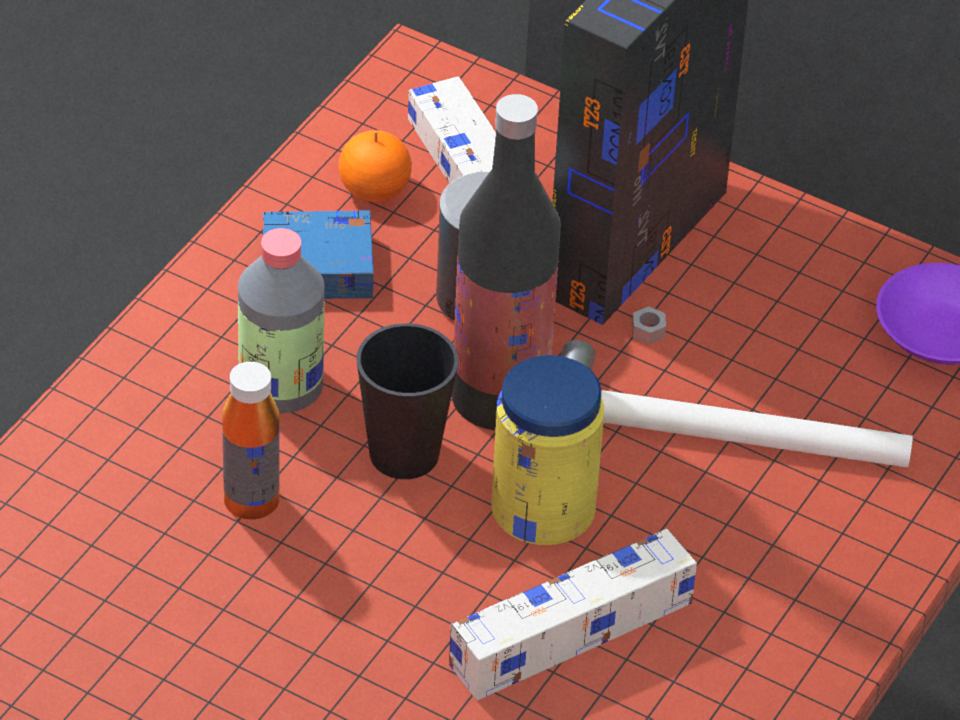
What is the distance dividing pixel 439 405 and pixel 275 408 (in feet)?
0.41

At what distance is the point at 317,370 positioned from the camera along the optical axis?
2.85 m

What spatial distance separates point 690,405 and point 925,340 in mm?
219

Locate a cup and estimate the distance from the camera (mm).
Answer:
(406, 396), 2733 mm

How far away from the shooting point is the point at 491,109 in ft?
10.22

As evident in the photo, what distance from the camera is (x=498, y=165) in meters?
2.69

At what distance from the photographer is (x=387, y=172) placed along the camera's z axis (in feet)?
9.82

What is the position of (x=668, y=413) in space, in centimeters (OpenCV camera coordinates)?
(14.6, 4.1, 284.2)

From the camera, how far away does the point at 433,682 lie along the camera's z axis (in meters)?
2.68

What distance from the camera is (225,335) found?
114.81 inches

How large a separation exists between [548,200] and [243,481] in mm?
310

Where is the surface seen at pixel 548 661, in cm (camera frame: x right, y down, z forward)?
(5.0, 22.0, 268.2)

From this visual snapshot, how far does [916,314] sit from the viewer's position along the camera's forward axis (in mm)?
2956

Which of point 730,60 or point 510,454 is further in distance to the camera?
point 730,60

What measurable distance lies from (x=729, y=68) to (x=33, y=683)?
0.75 m

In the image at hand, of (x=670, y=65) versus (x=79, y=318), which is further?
(x=79, y=318)

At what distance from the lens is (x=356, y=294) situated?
2947 mm

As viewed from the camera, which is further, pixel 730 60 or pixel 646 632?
pixel 730 60
